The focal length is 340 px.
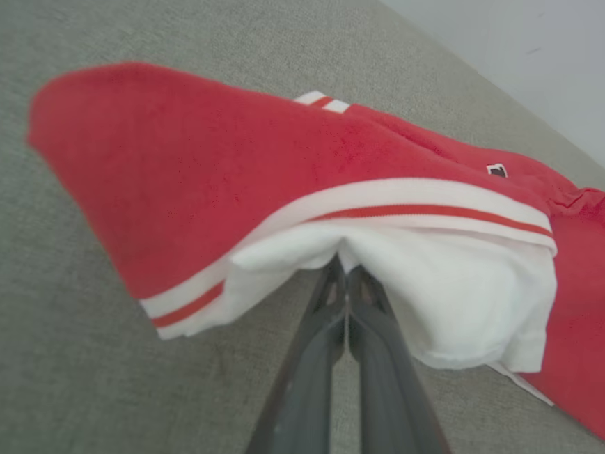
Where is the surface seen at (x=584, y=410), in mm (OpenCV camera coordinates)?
(159, 104, 172)

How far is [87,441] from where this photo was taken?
0.338 feet

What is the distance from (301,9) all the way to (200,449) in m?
0.227

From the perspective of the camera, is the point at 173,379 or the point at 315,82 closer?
the point at 173,379

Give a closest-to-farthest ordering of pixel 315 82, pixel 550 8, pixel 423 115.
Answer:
pixel 315 82 → pixel 423 115 → pixel 550 8

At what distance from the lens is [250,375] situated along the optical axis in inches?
4.79

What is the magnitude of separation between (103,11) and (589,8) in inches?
19.70

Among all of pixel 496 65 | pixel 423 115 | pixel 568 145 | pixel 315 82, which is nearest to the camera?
pixel 315 82

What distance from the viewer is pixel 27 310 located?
0.107 m

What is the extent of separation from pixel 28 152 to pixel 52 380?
7.3 cm

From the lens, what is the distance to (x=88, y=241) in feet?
0.390

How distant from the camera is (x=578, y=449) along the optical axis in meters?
0.166

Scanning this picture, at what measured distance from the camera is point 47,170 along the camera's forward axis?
0.122 m

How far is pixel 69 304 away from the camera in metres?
0.111

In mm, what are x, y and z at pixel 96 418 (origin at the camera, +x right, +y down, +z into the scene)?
(-60, 56, 105)

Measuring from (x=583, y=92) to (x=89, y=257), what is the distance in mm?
607

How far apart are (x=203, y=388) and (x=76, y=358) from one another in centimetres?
3.8

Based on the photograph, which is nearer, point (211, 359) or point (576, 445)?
point (211, 359)

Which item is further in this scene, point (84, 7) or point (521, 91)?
point (521, 91)

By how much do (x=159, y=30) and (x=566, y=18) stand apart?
1.546ft

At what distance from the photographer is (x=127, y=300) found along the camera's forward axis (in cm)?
11.7

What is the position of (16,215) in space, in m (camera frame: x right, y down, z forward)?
(-0.088, -0.004, 0.114)

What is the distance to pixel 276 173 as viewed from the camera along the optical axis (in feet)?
0.414
